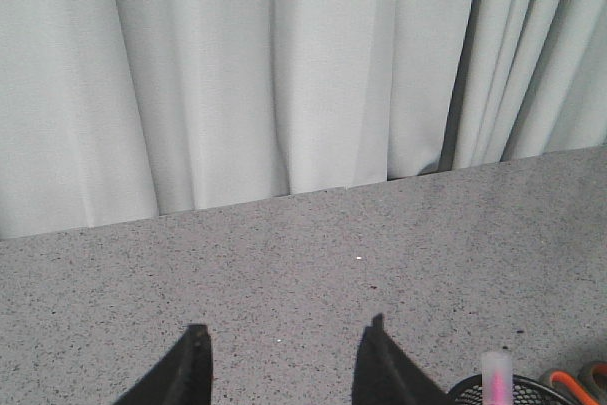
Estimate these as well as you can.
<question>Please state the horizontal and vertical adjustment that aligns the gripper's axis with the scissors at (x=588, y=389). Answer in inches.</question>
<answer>Right by 9.0 inches, then down by 7.0 inches</answer>
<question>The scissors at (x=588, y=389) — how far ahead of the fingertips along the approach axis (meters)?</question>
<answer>About 0.205 meters</answer>
